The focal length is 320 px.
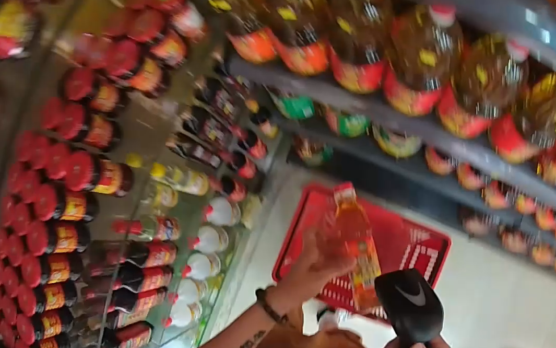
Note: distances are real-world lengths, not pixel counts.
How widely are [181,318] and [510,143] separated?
3.719ft

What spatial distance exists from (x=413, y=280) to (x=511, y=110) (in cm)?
35.0

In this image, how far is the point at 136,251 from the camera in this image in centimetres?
67.5

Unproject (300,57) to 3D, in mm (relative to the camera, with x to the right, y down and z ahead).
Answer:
(38, -219, 574)

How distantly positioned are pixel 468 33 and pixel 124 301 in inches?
34.78

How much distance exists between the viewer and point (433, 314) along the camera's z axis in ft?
0.999

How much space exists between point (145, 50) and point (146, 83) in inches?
2.58

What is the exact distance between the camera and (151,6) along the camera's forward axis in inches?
19.41

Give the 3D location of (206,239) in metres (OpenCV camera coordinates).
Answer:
(-0.243, 0.219, 1.052)

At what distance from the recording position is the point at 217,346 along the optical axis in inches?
17.22

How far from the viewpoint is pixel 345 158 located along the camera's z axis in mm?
1335

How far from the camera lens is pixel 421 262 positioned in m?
0.991

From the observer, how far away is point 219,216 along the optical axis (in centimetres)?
104.8

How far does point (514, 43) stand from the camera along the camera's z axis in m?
0.311

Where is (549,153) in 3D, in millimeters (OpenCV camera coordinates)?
(494, -53, 432)

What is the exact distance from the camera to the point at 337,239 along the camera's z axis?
469mm
